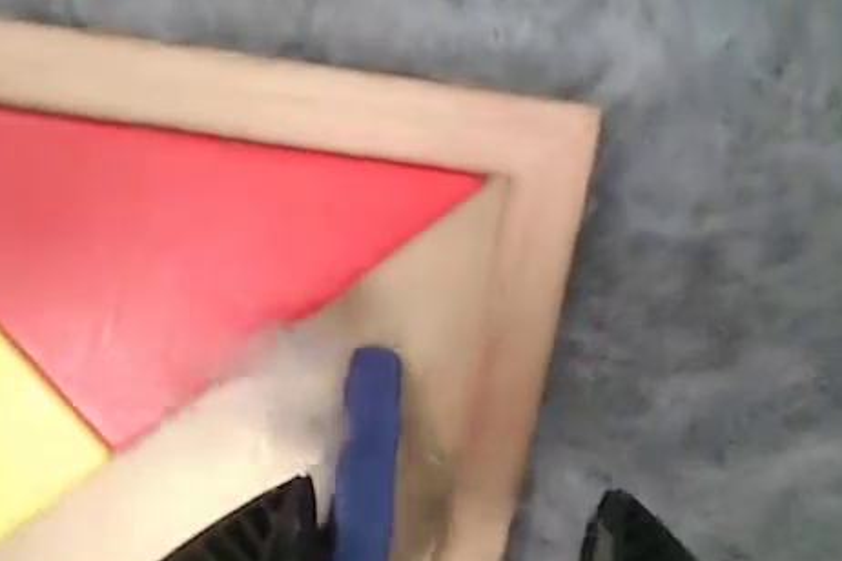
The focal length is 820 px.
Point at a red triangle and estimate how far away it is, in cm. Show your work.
Pixel: (128, 250)
Edge pixels: (92, 426), (134, 126)
Size in the image = sqrt((134 - 92)^2 + (426 - 126)^2) = 303 px
Physical size ≈ 4.5 cm
Distance = focal length * physical size / size in the image = 820 * 4.5 / 303 = 12.2 cm
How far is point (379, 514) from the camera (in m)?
0.115
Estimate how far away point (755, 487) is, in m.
0.132
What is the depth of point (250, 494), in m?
0.137
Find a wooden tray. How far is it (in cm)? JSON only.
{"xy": [467, 299], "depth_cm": 12.4}
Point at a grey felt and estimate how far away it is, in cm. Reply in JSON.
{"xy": [751, 376], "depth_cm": 12.6}
